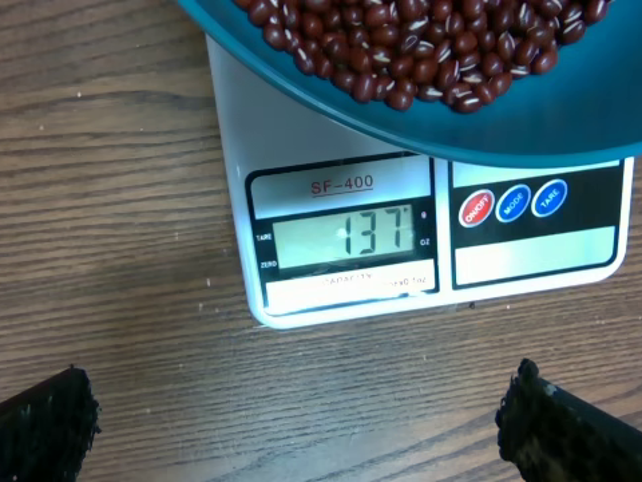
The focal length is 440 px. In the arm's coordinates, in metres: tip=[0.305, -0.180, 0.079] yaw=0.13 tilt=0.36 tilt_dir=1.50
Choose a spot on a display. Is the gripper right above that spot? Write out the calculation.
Display: pixel (343, 236)
Where the gripper would land: (290, 310)
Offset right in the image: about 0.019 m
Offset up in the image: about 0.029 m
Image right, in the arm's axes = (cos(yaw), sin(yaw)) = (cos(0.13), sin(0.13)) = (0.992, 0.130)
Image up, in the arm's axes = (-sin(yaw), cos(yaw)) = (-0.130, 0.992)
Move = offset right * image right + offset up * image up = 0.019 * (0.992, 0.130) + 0.029 * (-0.130, 0.992) = (0.015, 0.031) m
New position = tip + move = (0.305, -0.180) + (0.015, 0.031) = (0.320, -0.149) m
Distance to move = sqrt(0.015^2 + 0.031^2) = 0.034 m
Lined up (within 0.02 m)? 0.034 >= 0.02, so no
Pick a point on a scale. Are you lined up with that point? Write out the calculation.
Scale: pixel (384, 229)
Where the gripper would land: (290, 310)
Offset right in the image: about 0.034 m
Offset up in the image: about 0.031 m
Image right, in the arm's axes = (cos(yaw), sin(yaw)) = (cos(0.13), sin(0.13)) = (0.992, 0.130)
Image up, in the arm's axes = (-sin(yaw), cos(yaw)) = (-0.130, 0.992)
Move = offset right * image right + offset up * image up = 0.034 * (0.992, 0.130) + 0.031 * (-0.130, 0.992) = (0.030, 0.035) m
New position = tip + move = (0.305, -0.180) + (0.030, 0.035) = (0.335, -0.145) m
Distance to move = sqrt(0.030^2 + 0.035^2) = 0.046 m
Lined up (within 0.02 m)? 0.046 >= 0.02, so no
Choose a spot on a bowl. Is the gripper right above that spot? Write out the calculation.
Bowl: pixel (634, 94)
Where the gripper would land: (290, 310)
Offset right in the image: about 0.078 m
Offset up in the image: about 0.067 m
Image right, in the arm's axes = (cos(yaw), sin(yaw)) = (cos(0.13), sin(0.13)) = (0.992, 0.130)
Image up, in the arm's axes = (-sin(yaw), cos(yaw)) = (-0.130, 0.992)
Move = offset right * image right + offset up * image up = 0.078 * (0.992, 0.130) + 0.067 * (-0.130, 0.992) = (0.069, 0.077) m
New position = tip + move = (0.305, -0.180) + (0.069, 0.077) = (0.374, -0.103) m
Distance to move = sqrt(0.069^2 + 0.077^2) = 0.103 m
Lined up (within 0.02 m)? 0.103 >= 0.02, so no
